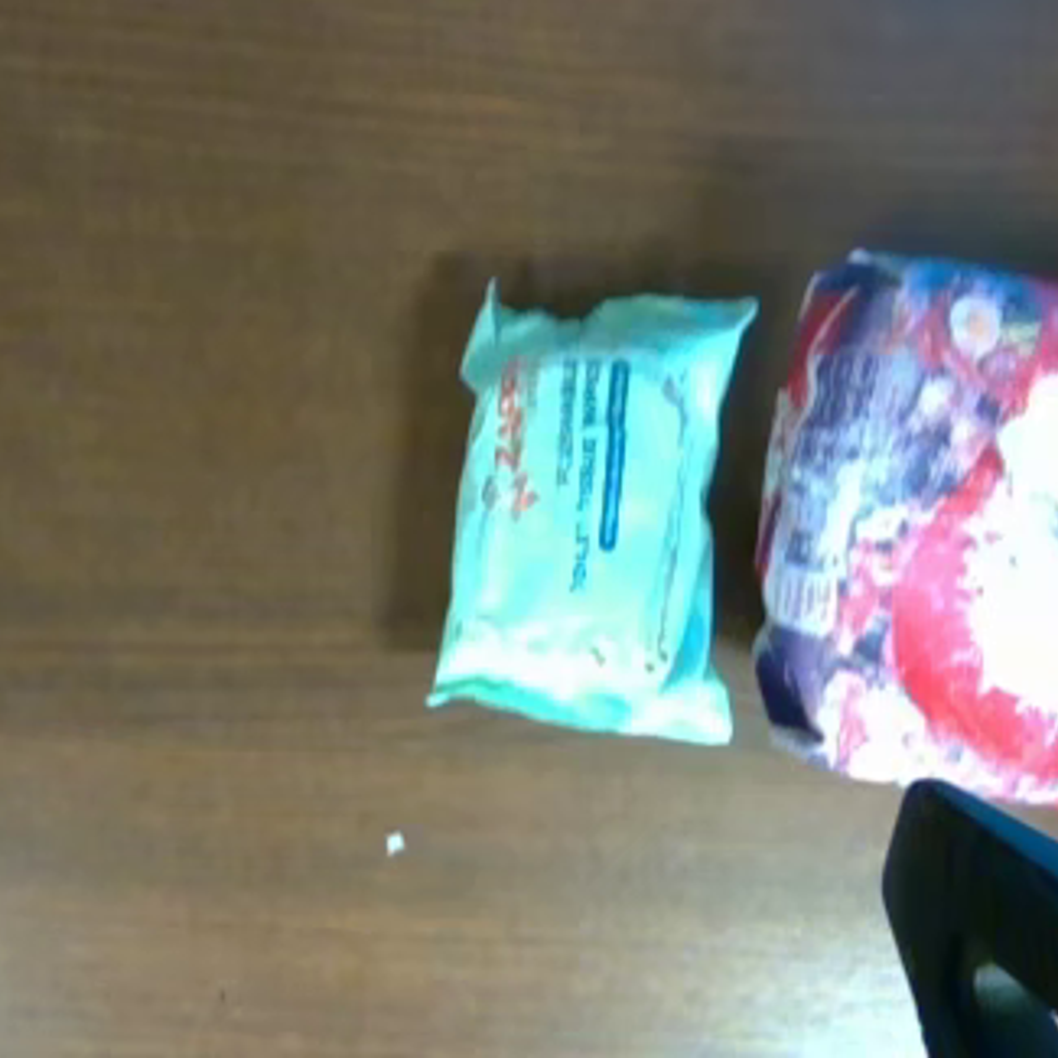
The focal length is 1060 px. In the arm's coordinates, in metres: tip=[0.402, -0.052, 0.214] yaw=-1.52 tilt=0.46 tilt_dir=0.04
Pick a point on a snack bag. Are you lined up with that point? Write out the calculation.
Snack bag: pixel (577, 633)
Spot straight below the gripper: (366, 587)
Error right in the picture ≈ 0.057 m
Error up in the picture ≈ -0.008 m
Picture right, in the arm's axes = (cos(yaw), sin(yaw)) = (cos(-1.52), sin(-1.52)) = (0.051, -0.999)
Picture up, in the arm's axes = (-sin(yaw), cos(yaw)) = (0.999, 0.051)
Move = error right × picture right + error up × picture up = 0.057 × (0.051, -0.999) + (-0.008) × (0.999, 0.051) = (-0.005, -0.057) m
Goal = tip + move = (0.402, -0.052) + (-0.005, -0.057) = (0.397, -0.109) m
Distance to move = √((-0.005)² + (-0.057)²) = 0.057 m
Lined up (within 0.02 m)? 0.057 ≥ 0.02, so no
